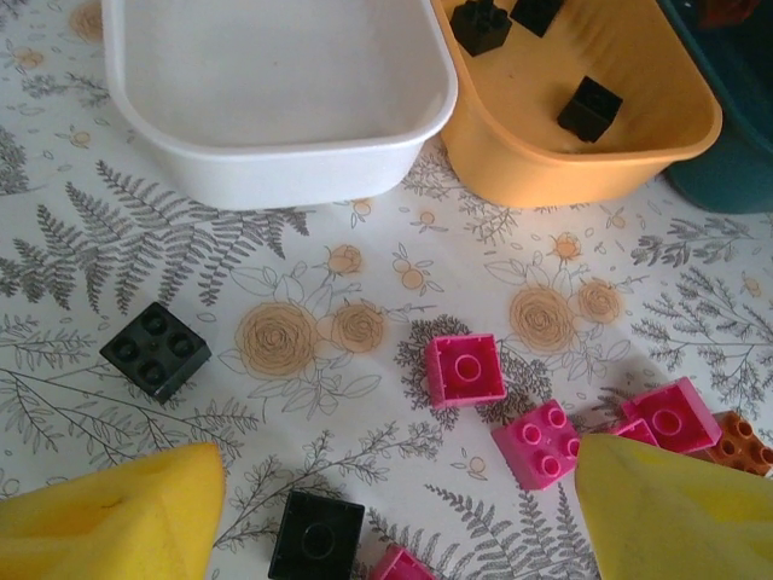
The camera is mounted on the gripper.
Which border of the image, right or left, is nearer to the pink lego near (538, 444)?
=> right
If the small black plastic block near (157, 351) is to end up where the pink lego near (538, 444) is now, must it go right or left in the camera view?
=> right
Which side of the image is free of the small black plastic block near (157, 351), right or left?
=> right
